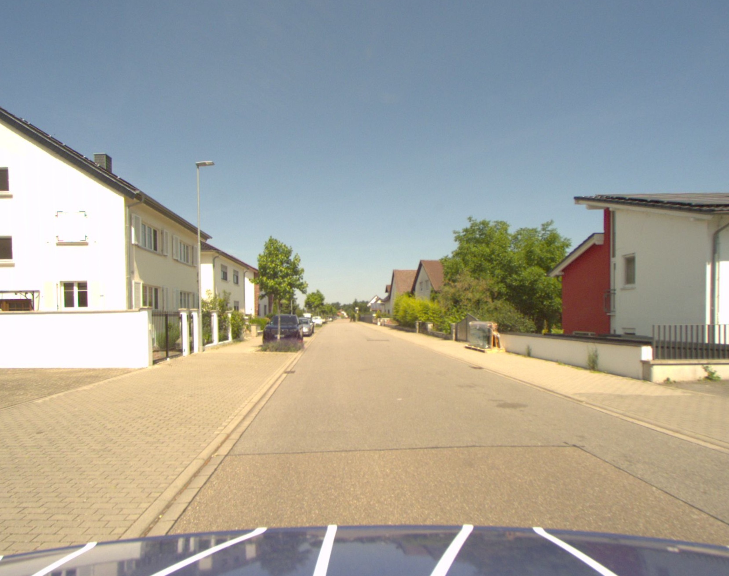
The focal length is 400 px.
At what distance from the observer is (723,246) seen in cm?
1273

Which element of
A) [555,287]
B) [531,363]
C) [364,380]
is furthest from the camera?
[555,287]

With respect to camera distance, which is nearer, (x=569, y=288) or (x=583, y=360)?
(x=583, y=360)

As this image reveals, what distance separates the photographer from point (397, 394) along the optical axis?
834cm

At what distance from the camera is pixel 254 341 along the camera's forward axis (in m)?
25.0

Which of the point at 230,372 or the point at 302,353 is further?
the point at 302,353

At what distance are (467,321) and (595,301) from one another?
5697mm

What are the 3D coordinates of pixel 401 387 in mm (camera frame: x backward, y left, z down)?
(-9034, -802, 2287)

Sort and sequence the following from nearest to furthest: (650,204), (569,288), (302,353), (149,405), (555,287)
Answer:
(149,405) → (650,204) → (302,353) → (569,288) → (555,287)

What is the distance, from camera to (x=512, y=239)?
1433 inches

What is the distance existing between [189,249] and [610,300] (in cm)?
2207

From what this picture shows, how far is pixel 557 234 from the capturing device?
3407 cm

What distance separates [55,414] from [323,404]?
472 centimetres

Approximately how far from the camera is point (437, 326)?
1123 inches

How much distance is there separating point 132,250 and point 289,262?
6.83 meters

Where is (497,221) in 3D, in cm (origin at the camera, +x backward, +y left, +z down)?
(-3723, -1147, -565)

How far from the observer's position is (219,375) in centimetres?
1114

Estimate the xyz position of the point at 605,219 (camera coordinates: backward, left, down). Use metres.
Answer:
(-17.66, -9.73, -2.69)

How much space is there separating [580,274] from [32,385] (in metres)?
20.9

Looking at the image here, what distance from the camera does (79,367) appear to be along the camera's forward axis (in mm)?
11343

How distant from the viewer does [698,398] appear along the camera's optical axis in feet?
26.7

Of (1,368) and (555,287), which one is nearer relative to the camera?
(1,368)

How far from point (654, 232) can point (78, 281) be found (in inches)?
853
